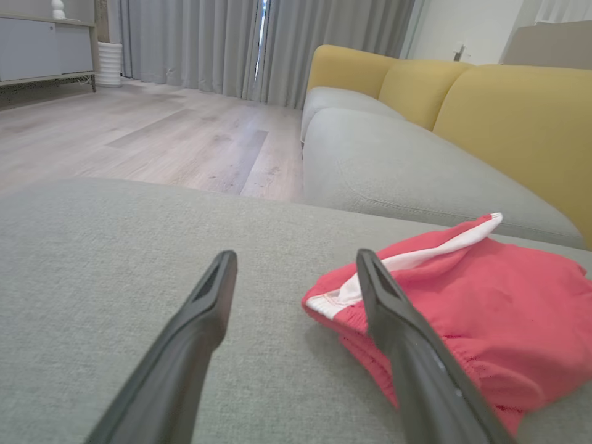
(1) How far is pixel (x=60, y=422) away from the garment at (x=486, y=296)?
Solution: The estimated distance from the garment at (x=486, y=296) to pixel (x=60, y=422) is 266 mm.
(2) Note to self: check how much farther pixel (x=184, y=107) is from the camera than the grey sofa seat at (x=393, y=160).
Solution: Pixel (x=184, y=107) sits deeper in the scene than the grey sofa seat at (x=393, y=160), by 1776 mm.
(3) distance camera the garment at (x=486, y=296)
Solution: From the lens, the garment at (x=486, y=296) is about 217 mm away.
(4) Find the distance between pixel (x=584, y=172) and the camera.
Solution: As far as I can tell, pixel (x=584, y=172) is 699 mm from the camera.
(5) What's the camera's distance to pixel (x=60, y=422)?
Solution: Seen from the camera, pixel (x=60, y=422) lies at a depth of 130 mm.
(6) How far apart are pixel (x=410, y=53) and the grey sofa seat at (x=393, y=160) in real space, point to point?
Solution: As the crow flies, pixel (x=410, y=53) to the grey sofa seat at (x=393, y=160) is 2723 mm.
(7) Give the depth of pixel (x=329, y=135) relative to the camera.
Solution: The camera sees pixel (x=329, y=135) at a depth of 1005 mm.
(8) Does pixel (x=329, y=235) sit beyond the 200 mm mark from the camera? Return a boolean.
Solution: True
